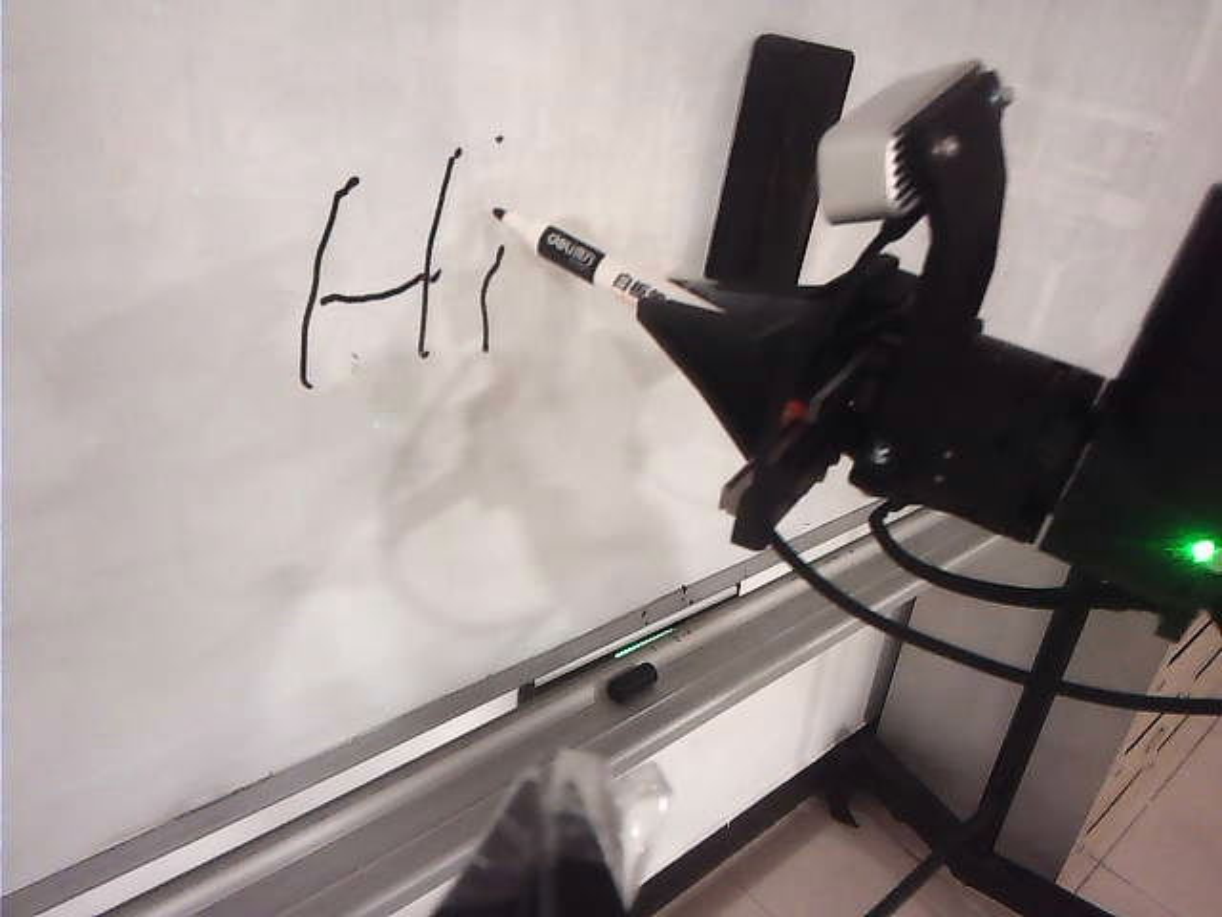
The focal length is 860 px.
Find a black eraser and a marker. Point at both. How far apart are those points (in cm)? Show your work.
Black eraser: pixel (638, 679), depth ≈ 55.4 cm
Marker: pixel (548, 239), depth ≈ 34.2 cm
Gap in the image plane ≈ 23.0 cm
Depth gap = 55.4 − 34.2 = 21.2 cm
Straight-line distance = √(gap in the image plane² + depth gap²) = √(23.0² + 21.2²) = 31.3 cm
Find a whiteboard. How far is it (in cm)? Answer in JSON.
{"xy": [256, 564], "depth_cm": 36.1}
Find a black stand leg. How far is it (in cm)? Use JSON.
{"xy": [961, 845], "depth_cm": 152.7}
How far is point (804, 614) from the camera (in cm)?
64.6
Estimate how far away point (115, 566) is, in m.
0.32
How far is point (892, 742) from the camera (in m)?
1.72
